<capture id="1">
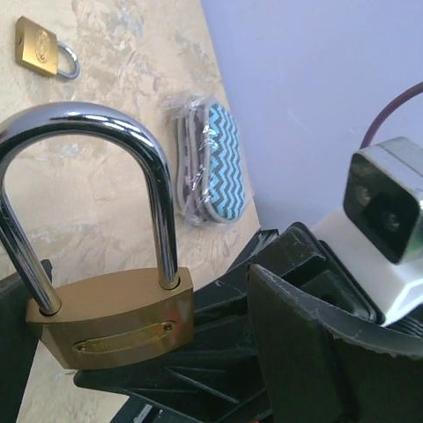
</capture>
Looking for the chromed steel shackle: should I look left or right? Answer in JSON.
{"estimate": "left"}
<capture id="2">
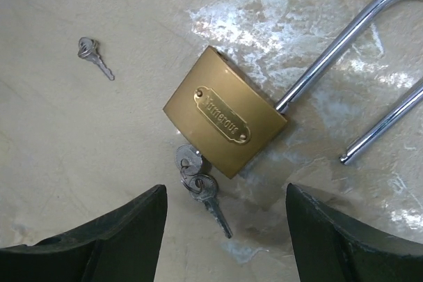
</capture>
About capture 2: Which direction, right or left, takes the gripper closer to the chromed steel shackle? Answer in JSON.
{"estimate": "right"}
